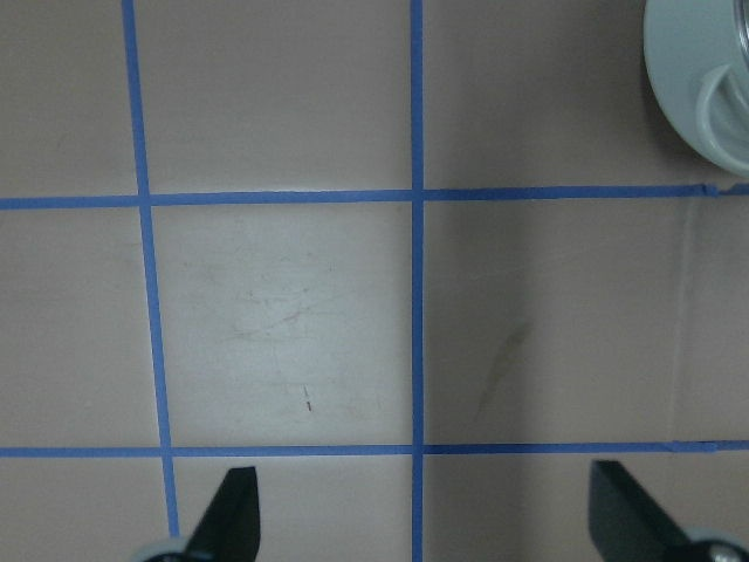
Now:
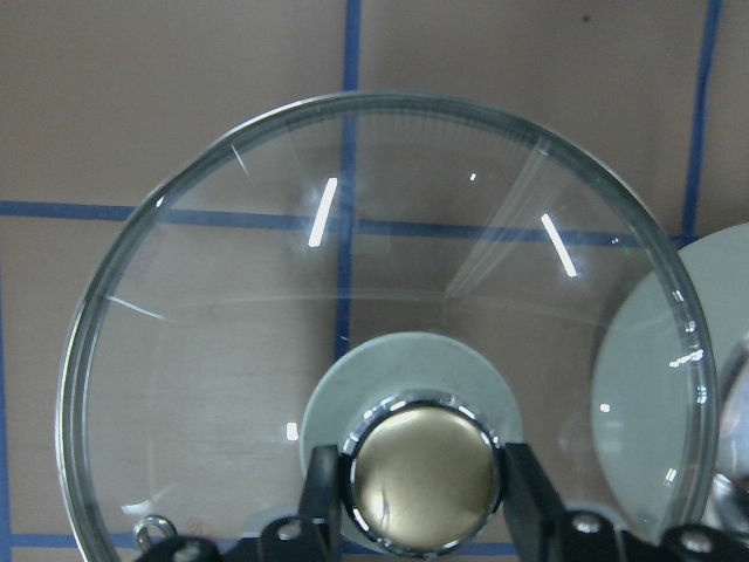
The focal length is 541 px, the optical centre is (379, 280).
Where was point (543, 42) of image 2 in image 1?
out of view
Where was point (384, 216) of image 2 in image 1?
out of view
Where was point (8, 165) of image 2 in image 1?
out of view
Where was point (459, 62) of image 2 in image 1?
out of view
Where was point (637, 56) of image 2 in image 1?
out of view
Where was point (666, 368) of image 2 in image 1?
out of view
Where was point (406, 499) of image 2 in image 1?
out of view
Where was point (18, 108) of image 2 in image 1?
out of view
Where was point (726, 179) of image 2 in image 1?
out of view
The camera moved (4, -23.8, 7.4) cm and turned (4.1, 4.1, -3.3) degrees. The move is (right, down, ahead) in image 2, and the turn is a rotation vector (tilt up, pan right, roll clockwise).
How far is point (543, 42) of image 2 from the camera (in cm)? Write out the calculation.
Same point in image 1: out of view, so can't triangulate
Depth by eye ≈ 37.2 cm
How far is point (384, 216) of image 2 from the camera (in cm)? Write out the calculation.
Same point in image 1: out of view, so can't triangulate
Depth by eye ≈ 35.6 cm
